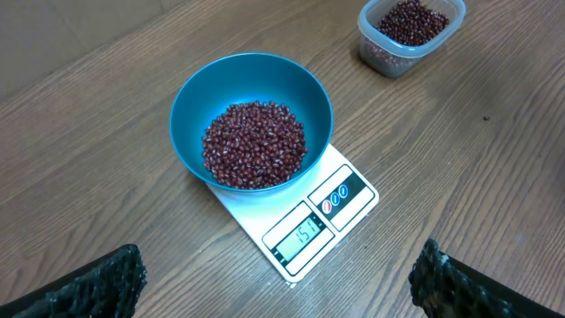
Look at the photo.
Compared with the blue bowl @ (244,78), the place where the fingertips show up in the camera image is lower.
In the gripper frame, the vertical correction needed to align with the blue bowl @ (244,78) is 0.7 centimeters up.
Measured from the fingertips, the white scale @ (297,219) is 24.0 centimeters away.
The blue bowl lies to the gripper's left.
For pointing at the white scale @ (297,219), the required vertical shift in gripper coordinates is down.
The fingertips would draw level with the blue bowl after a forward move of 29.2 centimeters.
